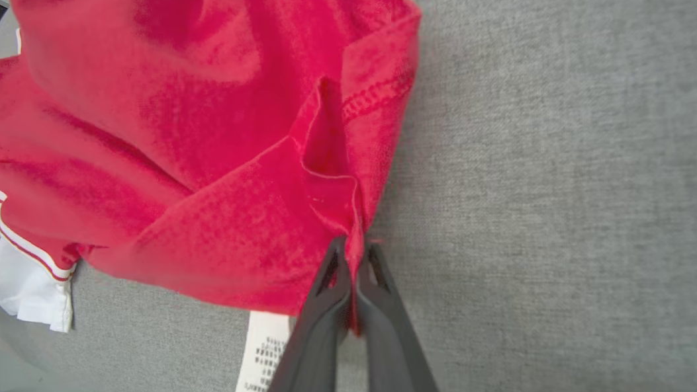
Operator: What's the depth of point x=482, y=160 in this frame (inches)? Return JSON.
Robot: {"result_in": 4.0}
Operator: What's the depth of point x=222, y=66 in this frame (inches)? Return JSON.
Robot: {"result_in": 4.8}
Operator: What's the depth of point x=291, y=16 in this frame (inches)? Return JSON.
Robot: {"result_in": 4.8}
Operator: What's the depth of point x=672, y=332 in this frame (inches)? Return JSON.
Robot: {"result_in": 3.4}
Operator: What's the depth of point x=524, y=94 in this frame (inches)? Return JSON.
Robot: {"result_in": 3.9}
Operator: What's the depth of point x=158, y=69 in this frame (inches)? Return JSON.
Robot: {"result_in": 4.7}
